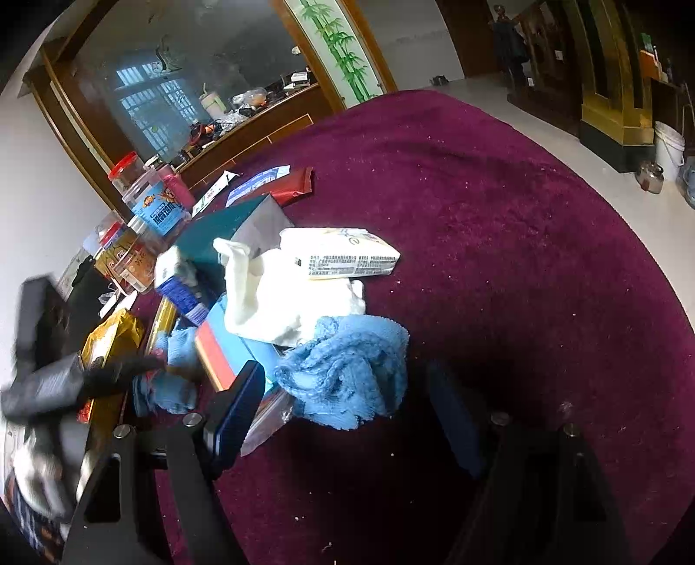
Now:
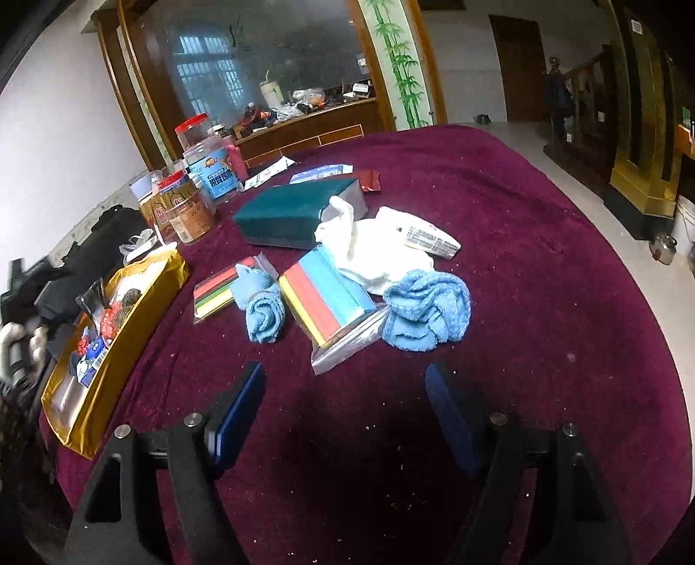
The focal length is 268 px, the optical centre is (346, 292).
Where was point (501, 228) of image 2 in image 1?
[458, 211]
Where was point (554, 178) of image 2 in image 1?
[524, 126]
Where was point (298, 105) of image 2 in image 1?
[240, 111]
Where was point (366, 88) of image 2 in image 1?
[305, 75]
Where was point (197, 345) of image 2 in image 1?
[152, 415]
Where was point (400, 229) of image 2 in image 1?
[299, 262]
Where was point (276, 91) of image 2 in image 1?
[216, 102]
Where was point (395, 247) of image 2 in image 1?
[301, 284]
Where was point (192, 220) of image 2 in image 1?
[139, 269]
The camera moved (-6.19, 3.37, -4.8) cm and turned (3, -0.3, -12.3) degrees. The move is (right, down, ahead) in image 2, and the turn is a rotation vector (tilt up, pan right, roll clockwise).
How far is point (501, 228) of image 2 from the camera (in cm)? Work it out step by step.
Match in image 1: (458, 211)
Lens distortion: too large to triangulate
Estimated depth ≈ 23.5 cm
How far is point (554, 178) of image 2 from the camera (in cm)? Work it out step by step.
Match in image 1: (524, 126)
Lens distortion: too large to triangulate
Estimated depth ≈ 161.8 cm
